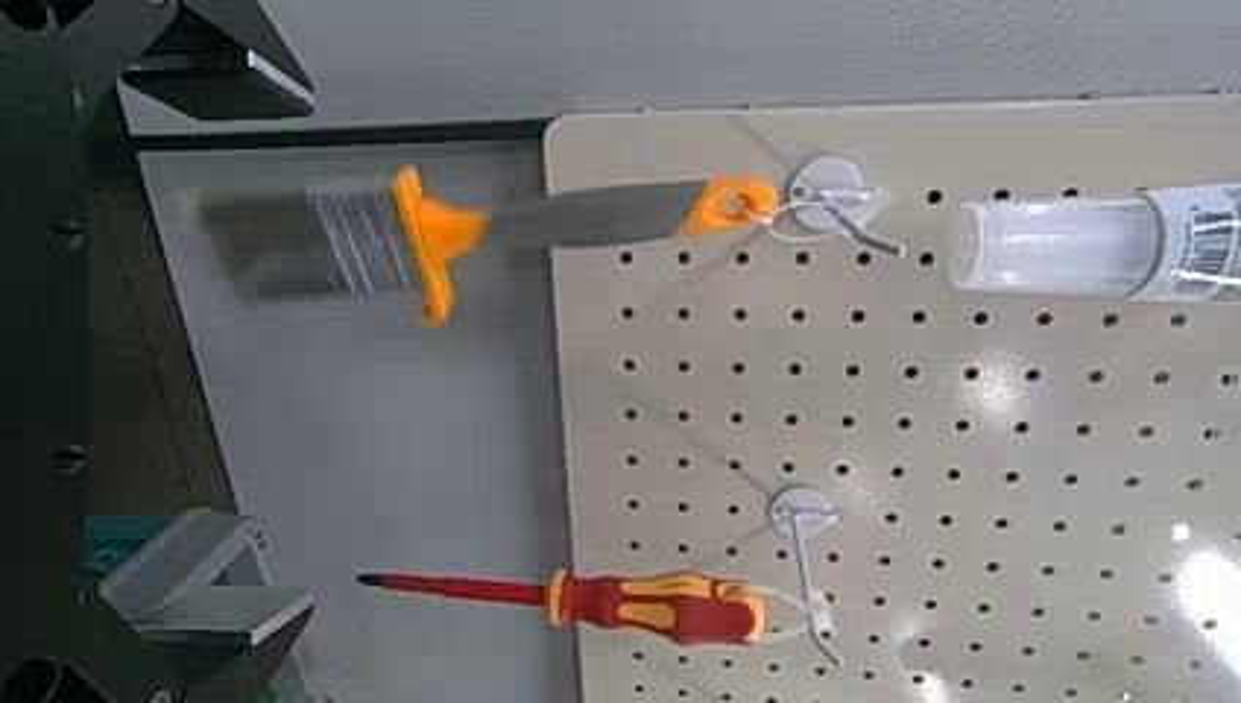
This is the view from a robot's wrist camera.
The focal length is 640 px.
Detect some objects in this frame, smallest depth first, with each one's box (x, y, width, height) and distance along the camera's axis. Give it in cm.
- clear plastic bottle: [948, 185, 293, 117], 19.0 cm
- red and yellow screwdriver: [357, 571, 410, 76], 28.1 cm
- white pegboard: [547, 97, 694, 606], 33.4 cm
- metal pegboard hook: [767, 486, 76, 182], 35.3 cm

